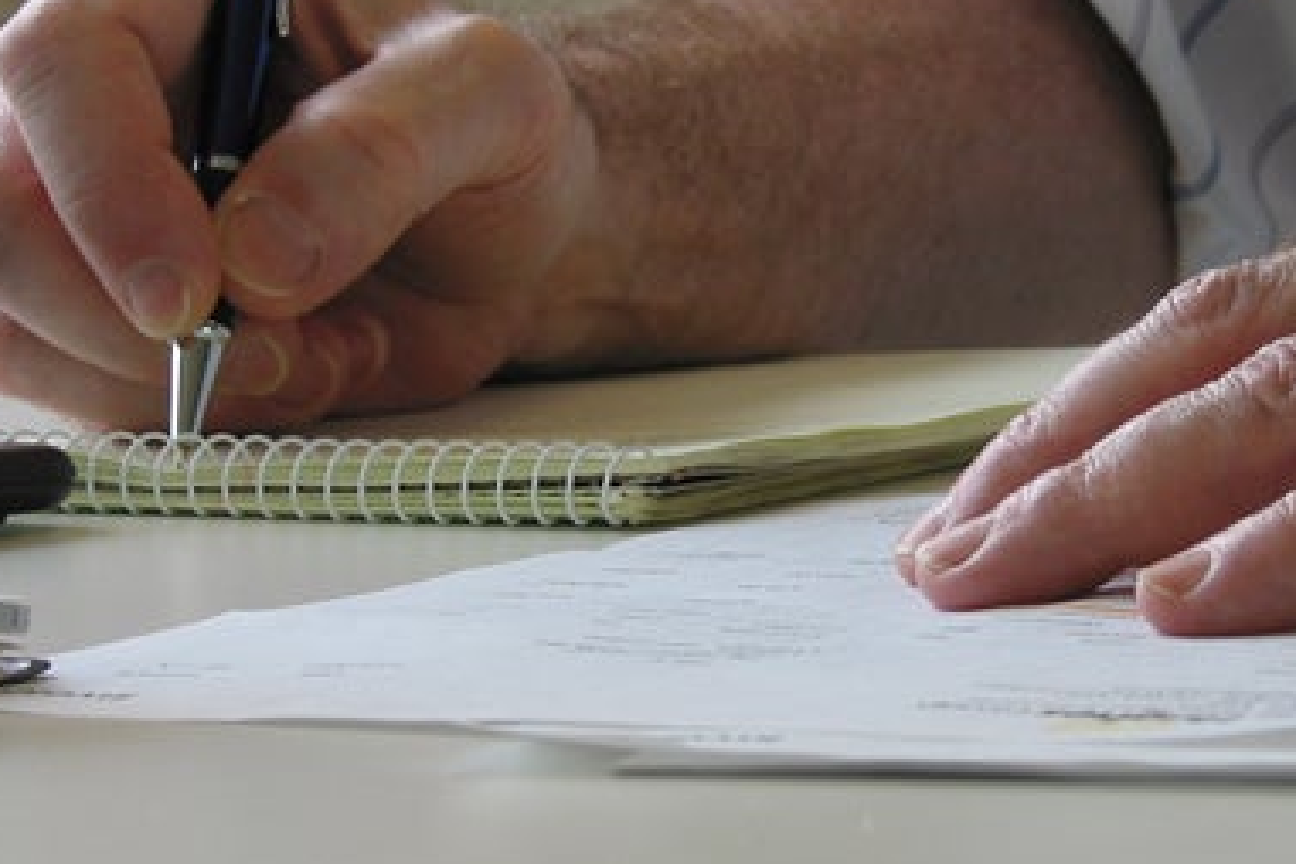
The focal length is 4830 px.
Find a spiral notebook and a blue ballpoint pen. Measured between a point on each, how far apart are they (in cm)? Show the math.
Spiral notebook: at (596, 443), depth ≈ 84.9 cm
Blue ballpoint pen: at (246, 18), depth ≈ 93.7 cm
Gap in the image plane ≈ 10.8 cm
Depth gap = 93.7 - 84.9 = 8.8 cm
Straight-line distance = √(gap in the image plane² + depth gap²) = √(10.8² + 8.8²) = 13.9 cm
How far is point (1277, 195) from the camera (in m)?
1.303
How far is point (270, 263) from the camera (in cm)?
90.5
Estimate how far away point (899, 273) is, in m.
1.146
